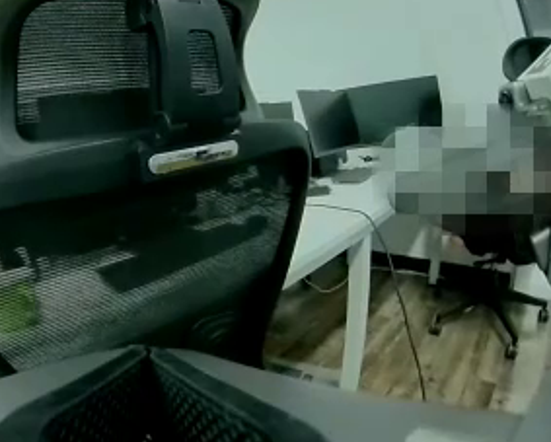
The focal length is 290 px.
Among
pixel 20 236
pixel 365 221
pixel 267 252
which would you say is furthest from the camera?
pixel 365 221

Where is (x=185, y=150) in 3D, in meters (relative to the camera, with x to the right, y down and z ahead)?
(-0.067, -0.055, 0.220)

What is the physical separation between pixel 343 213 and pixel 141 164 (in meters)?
0.785

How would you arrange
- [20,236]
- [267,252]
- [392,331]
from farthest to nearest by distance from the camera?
[392,331] → [267,252] → [20,236]

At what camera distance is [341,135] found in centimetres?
154.9

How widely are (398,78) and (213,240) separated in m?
1.884

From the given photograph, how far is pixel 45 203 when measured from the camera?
17.2 centimetres

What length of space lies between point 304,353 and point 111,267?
1.252 metres

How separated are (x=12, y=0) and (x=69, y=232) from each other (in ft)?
0.640

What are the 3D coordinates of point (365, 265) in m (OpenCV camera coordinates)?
(0.261, 0.127, 0.913)

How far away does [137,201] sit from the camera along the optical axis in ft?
0.795

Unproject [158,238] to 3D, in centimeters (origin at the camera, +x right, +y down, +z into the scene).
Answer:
(-11.3, 1.8, 27.8)

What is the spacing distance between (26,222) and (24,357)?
0.147m

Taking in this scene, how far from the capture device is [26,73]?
0.157 meters

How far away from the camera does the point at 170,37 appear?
17.2 cm

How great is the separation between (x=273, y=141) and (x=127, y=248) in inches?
7.93

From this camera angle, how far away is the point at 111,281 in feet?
0.822

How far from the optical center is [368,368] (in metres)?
1.219

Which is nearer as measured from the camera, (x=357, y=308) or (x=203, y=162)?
(x=203, y=162)

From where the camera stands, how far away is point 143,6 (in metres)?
0.177

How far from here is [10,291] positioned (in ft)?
0.563

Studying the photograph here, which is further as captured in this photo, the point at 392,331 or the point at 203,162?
the point at 392,331

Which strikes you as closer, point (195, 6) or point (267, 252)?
point (195, 6)
